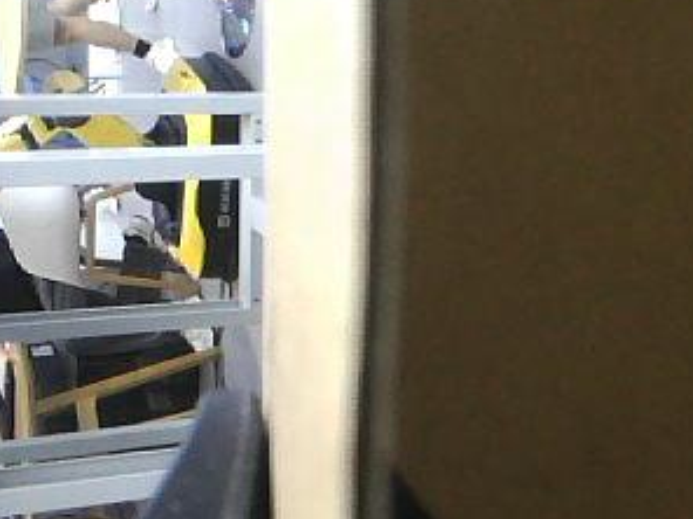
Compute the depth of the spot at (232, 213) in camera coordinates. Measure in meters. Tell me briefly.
The camera is 4.12 meters from the spot at (232, 213).
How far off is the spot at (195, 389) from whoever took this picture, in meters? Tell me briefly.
About 4.80 meters from the camera.
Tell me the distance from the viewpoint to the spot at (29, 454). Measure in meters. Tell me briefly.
Its depth is about 2.46 meters.
